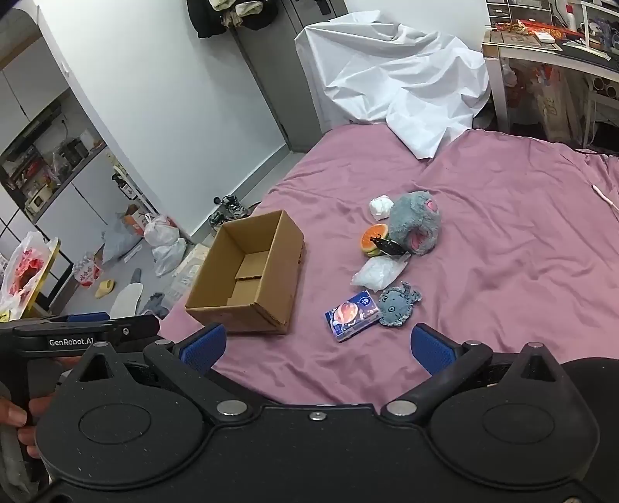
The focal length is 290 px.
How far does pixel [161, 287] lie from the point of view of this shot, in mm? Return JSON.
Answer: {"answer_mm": 1417}
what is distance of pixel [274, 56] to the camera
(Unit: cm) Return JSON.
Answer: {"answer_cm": 131.7}
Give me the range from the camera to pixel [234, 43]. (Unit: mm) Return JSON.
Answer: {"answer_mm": 1313}
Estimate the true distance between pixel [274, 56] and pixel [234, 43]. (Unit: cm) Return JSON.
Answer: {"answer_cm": 29.2}
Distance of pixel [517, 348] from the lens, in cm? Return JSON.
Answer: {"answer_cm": 28.1}
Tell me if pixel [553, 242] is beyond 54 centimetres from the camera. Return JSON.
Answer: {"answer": false}
